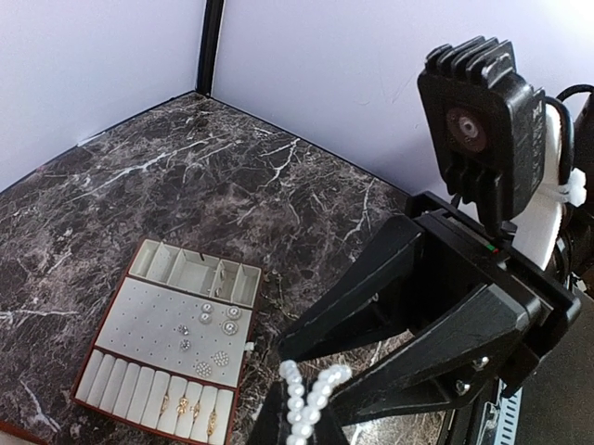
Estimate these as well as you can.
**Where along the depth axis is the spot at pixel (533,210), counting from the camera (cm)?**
12.9 centimeters

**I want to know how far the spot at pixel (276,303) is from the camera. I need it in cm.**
36.8 centimeters

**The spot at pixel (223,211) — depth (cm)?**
45.3 centimeters

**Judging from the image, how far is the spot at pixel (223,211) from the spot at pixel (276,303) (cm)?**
16.1 centimeters

